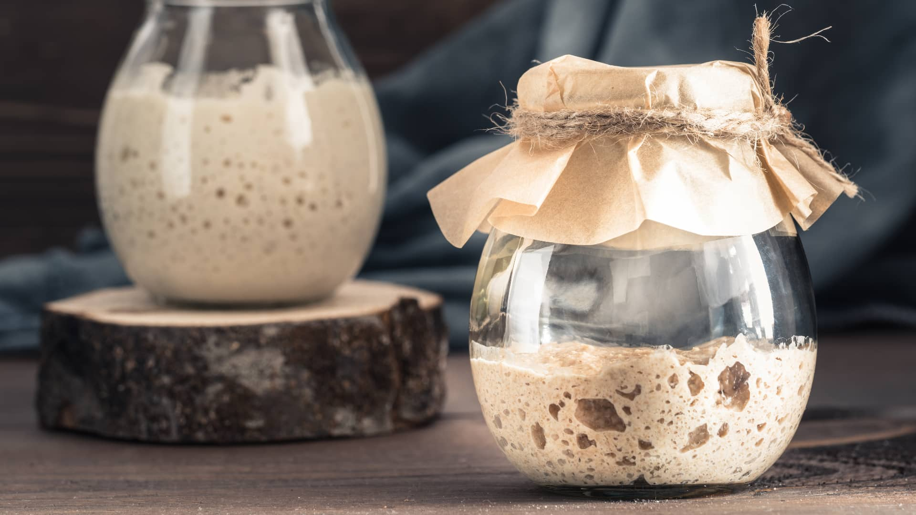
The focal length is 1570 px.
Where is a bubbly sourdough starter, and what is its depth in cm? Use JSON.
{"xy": [644, 409], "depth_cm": 44.7}
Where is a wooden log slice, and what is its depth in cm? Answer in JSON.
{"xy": [243, 365], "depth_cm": 58.0}
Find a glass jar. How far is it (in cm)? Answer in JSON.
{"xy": [644, 359], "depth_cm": 44.7}
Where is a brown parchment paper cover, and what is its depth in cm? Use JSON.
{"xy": [637, 165], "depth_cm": 44.7}
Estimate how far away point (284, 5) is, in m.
0.625
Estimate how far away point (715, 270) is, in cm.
45.4
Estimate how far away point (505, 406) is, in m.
0.470
